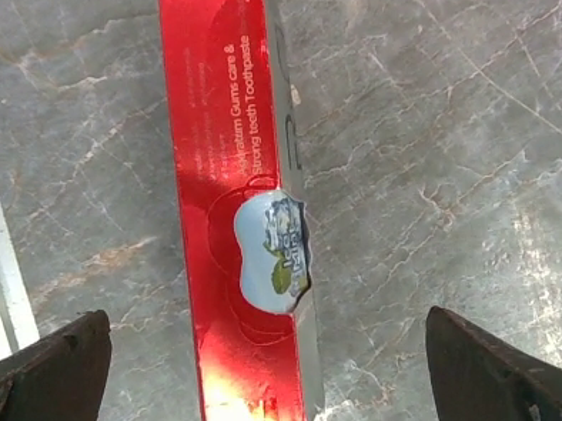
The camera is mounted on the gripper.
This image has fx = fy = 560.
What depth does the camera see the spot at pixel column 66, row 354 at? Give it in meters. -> 0.116 m
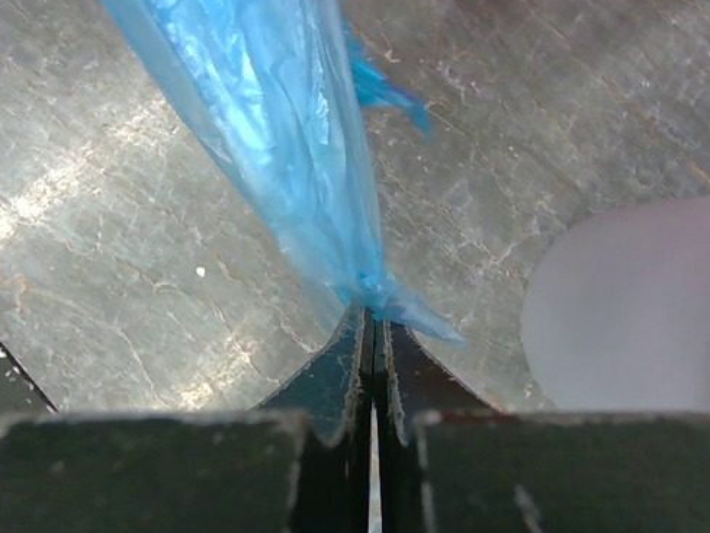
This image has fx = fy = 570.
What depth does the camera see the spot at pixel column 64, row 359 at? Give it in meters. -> 0.447 m
